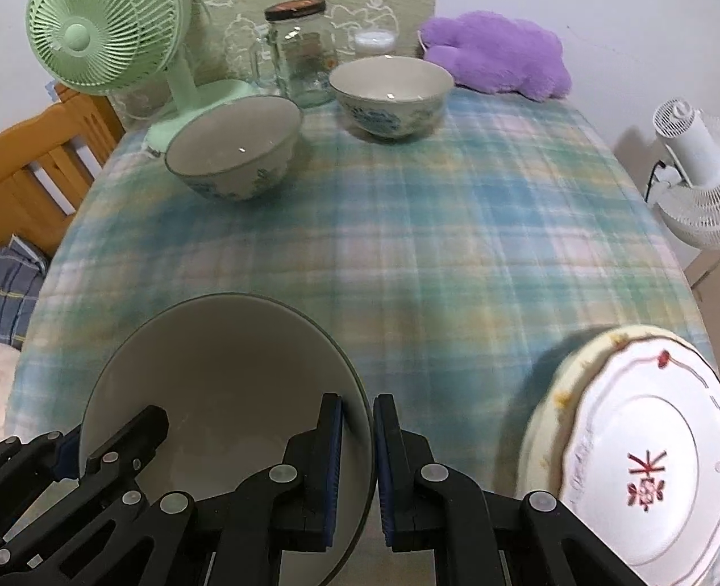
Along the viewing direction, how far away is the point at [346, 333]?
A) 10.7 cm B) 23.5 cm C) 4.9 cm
B
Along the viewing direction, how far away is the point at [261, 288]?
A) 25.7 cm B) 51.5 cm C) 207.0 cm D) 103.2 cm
A
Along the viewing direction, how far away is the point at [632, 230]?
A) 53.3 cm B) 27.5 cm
B
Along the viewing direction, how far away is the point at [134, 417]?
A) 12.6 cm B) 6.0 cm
A
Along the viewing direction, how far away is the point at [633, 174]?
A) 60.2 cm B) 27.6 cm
A
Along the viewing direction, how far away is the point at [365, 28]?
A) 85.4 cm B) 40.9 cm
B
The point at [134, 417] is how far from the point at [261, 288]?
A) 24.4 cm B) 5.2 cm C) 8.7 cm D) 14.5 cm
D
